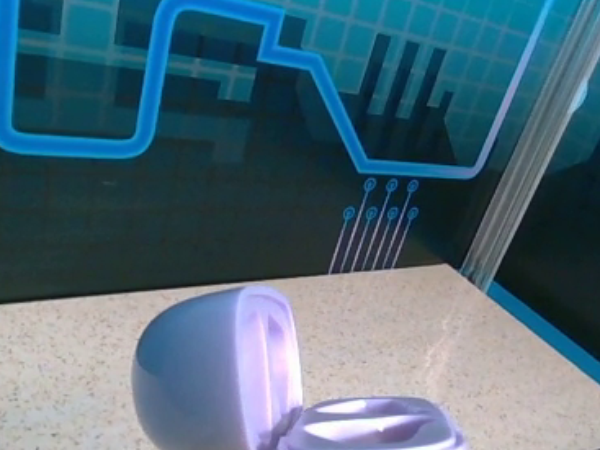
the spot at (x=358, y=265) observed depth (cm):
84
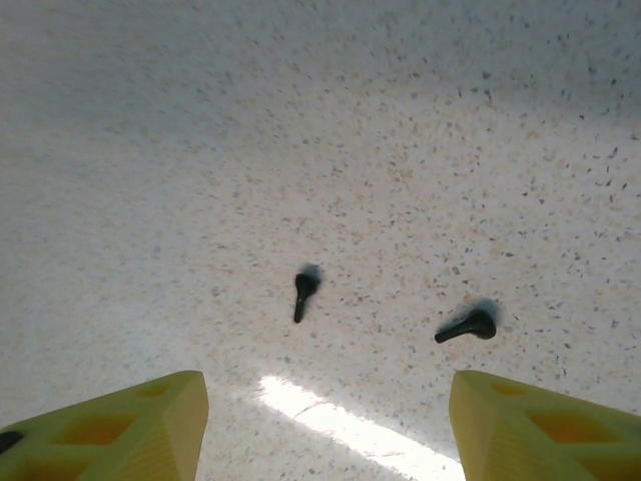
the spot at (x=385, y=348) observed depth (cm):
23
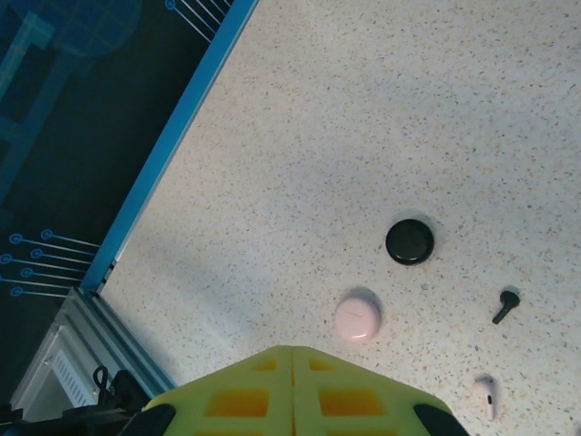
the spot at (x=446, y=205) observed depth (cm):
39
